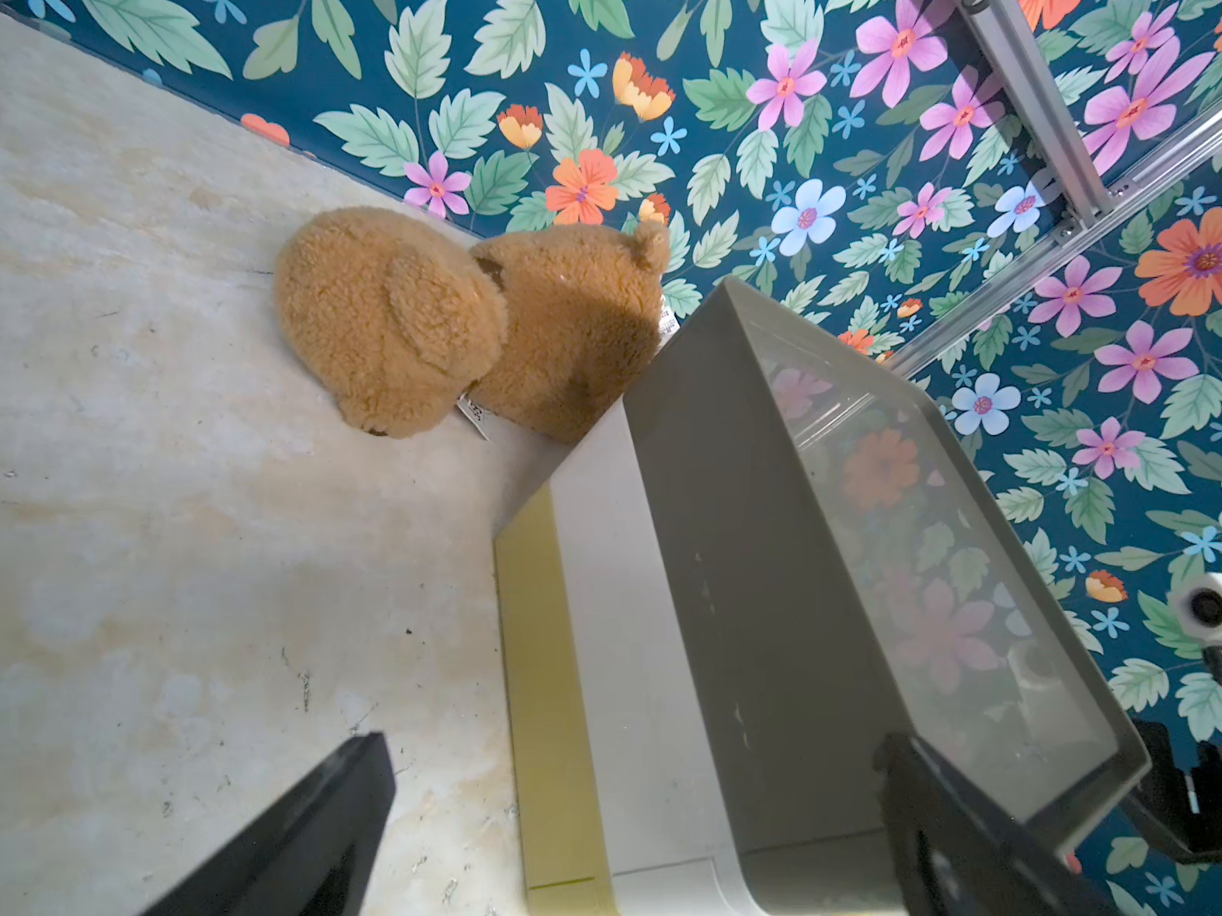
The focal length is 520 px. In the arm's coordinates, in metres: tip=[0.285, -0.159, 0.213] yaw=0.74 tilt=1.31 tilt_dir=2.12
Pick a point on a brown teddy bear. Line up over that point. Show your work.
Brown teddy bear: at (478, 315)
Going straight down, the gripper lands at: (349, 898)
Gap right in the picture ≈ -0.048 m, ignoring height (the point only appears right of the landing spot because of the viewpoint)
Gap up in the picture ≈ 0.206 m
Picture right, in the arm's axes = (cos(yaw), sin(yaw)) = (cos(0.74), sin(0.74)) = (0.738, 0.674)
Picture up, in the arm's axes = (-sin(yaw), cos(yaw)) = (-0.674, 0.738)
Move = gap right × picture right + gap up × picture up = -0.048 × (0.738, 0.674) + 0.206 × (-0.674, 0.738) = (-0.174, 0.120) m
New position = tip + move = (0.285, -0.159) + (-0.174, 0.120) = (0.111, -0.039) m
Length of the move = √((-0.174)² + 0.120²) = 0.211 m
Lined up already (within 0.02 m)? 0.211 ≥ 0.02, so no
